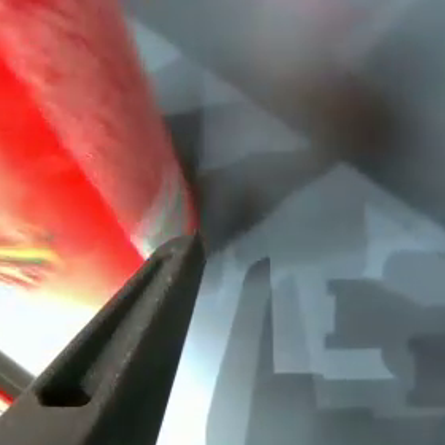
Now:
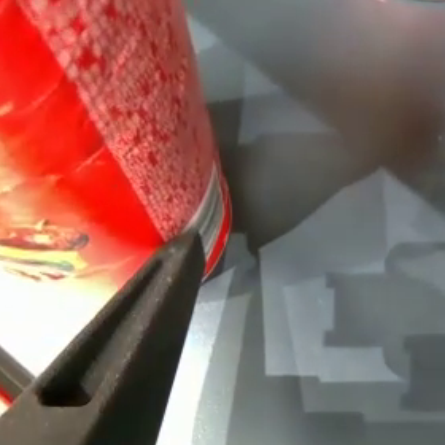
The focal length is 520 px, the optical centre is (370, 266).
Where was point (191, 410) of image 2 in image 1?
hidden
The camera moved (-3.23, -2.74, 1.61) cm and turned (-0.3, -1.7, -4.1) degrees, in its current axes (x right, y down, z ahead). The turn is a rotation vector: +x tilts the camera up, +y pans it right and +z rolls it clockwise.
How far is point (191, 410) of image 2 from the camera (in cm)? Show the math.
In image 1: hidden, so can't triangulate
Depth by eye ~ 16.1 cm
